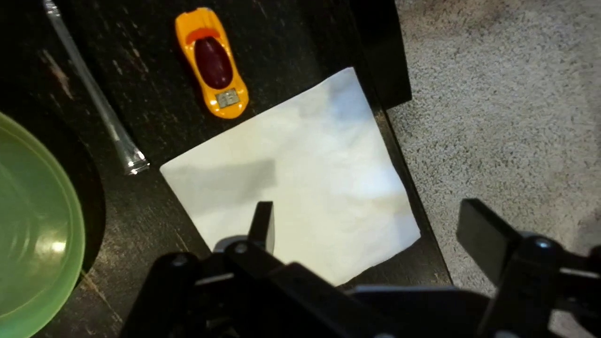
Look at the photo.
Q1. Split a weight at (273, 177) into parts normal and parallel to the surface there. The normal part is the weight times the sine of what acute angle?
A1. about 89°

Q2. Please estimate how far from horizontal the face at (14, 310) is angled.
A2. about 16°

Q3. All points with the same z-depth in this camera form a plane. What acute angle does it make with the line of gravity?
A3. about 74°

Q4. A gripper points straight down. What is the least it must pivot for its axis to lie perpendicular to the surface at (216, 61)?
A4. about 5°

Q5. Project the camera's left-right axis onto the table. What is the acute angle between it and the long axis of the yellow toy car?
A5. about 69°

